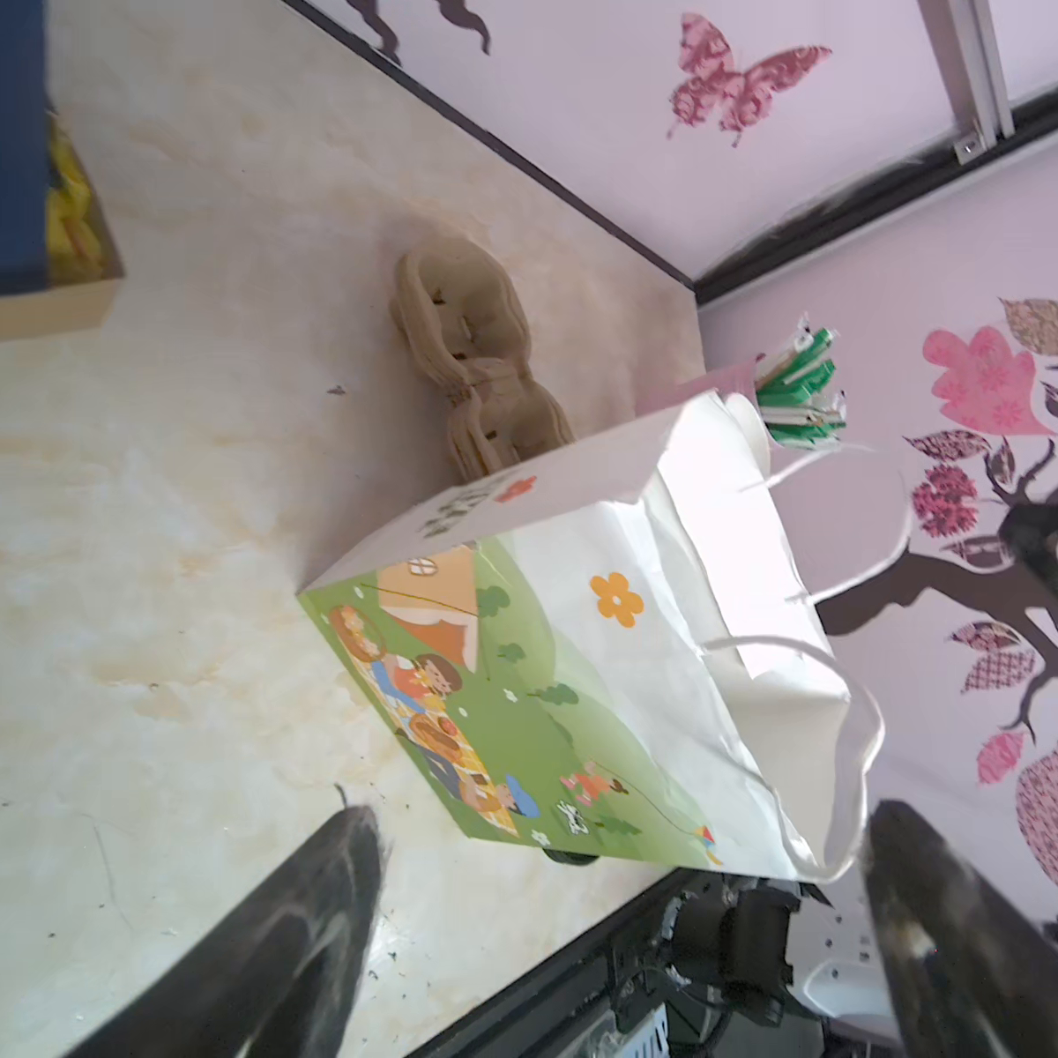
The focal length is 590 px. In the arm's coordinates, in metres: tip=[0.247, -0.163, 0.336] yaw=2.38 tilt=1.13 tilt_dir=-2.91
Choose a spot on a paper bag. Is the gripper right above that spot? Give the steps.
Paper bag: pixel (587, 715)
Going straight down, the gripper lands at: (105, 794)
Error right in the image: about 0.142 m
Error up in the image: about 0.032 m
Image right, in the arm's axes = (cos(yaw), sin(yaw)) = (cos(2.38), sin(2.38)) = (-0.724, 0.690)
Image up, in the arm's axes = (-sin(yaw), cos(yaw)) = (-0.690, -0.724)
Move = error right * image right + error up * image up = 0.142 * (-0.724, 0.690) + 0.032 * (-0.690, -0.724) = (-0.125, 0.075) m
Goal = tip + move = (0.247, -0.163) + (-0.125, 0.075) = (0.122, -0.088) m
Distance to move = sqrt((-0.125)^2 + 0.075^2) = 0.146 m
Lined up (within 0.02 m)? 0.146 >= 0.02, so no
